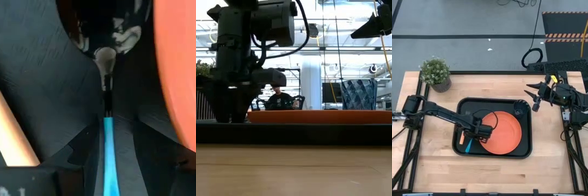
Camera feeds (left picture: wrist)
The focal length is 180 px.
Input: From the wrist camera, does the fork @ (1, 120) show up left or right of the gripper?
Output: Left
